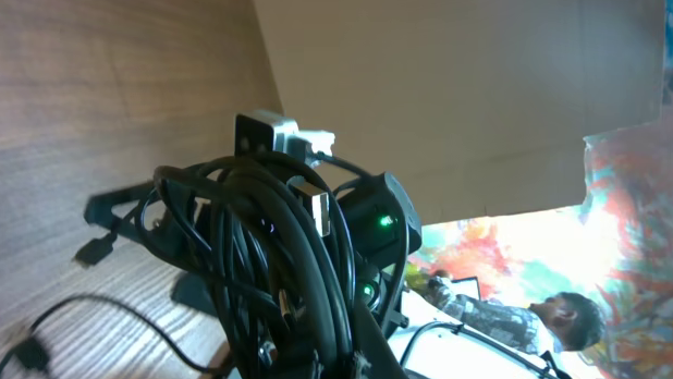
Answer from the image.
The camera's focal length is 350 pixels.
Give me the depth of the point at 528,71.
73.1 cm
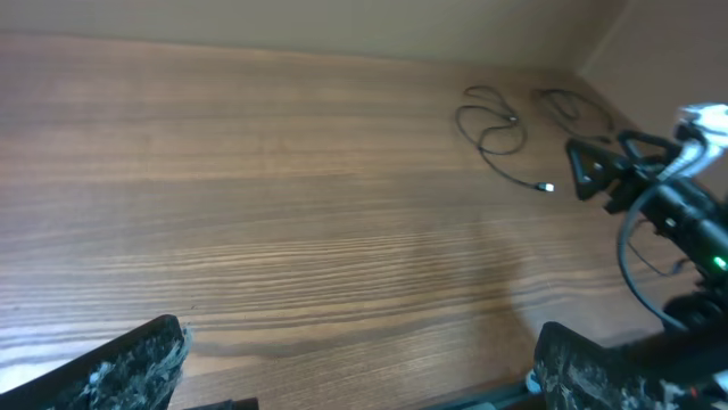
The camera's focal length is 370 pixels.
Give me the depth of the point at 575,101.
96.2 cm
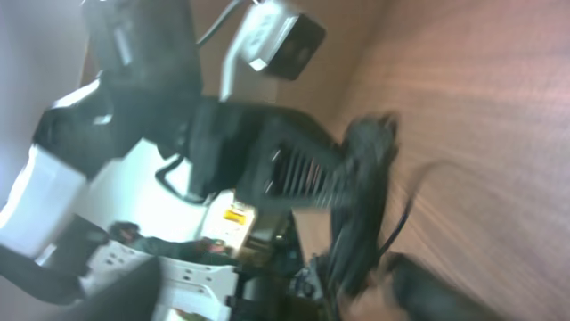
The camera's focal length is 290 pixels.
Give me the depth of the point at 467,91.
36.3 cm
